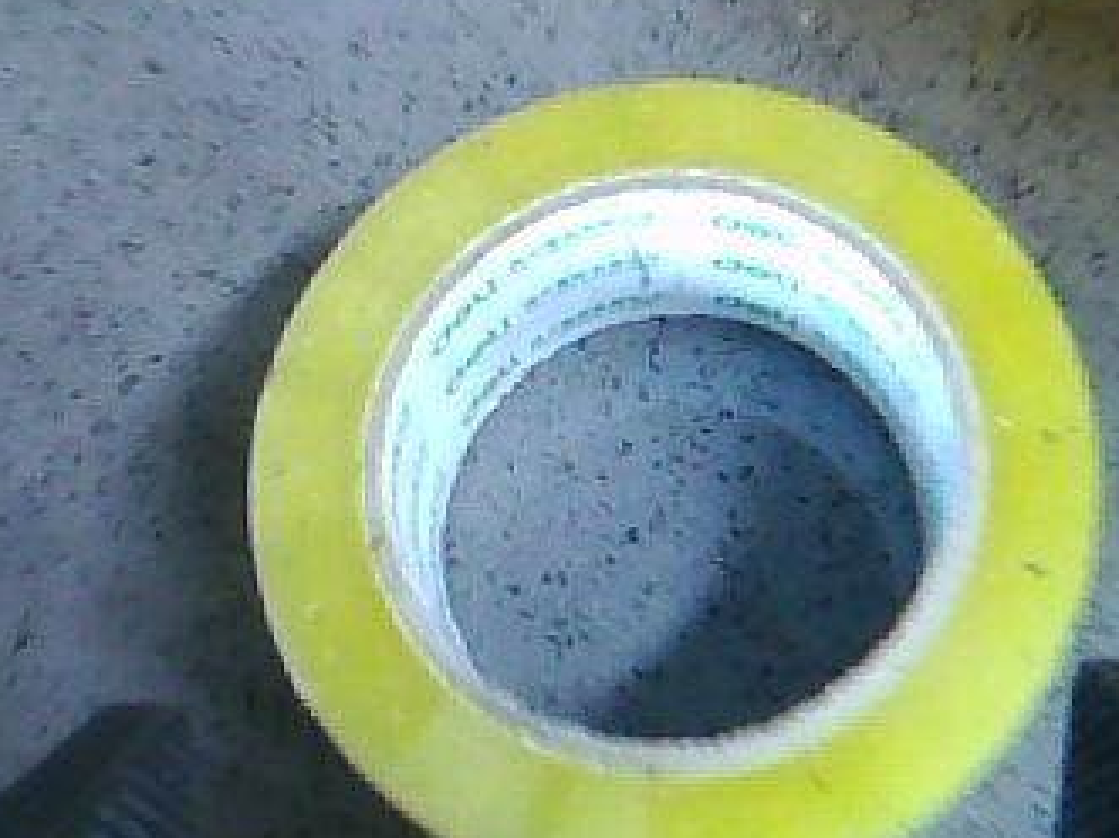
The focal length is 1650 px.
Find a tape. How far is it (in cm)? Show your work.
Position in the image: (620, 204)
Endpoints: (379, 788), (969, 197)
Span in the image = √((969 − 379)² + (788 − 197)²) = 835 px
Physical span ≈ 11.2 cm
Depth = focal length × physical span / span in the image = 1650 × 11.2 / 835 = 22.1 cm
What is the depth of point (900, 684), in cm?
20.7
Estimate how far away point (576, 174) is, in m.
0.24
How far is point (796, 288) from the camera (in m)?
0.25
